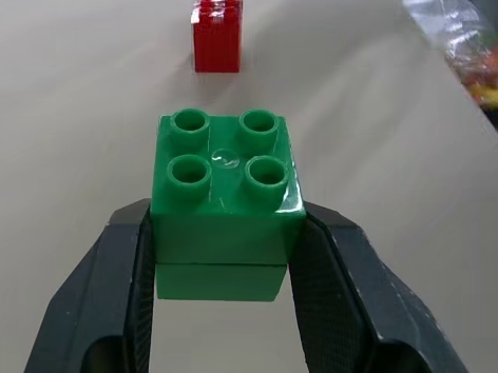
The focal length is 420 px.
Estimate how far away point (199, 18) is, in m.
0.271
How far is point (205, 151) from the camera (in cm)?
9.9
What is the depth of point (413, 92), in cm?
26.3
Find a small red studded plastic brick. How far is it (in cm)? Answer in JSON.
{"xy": [215, 17], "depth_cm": 26.9}
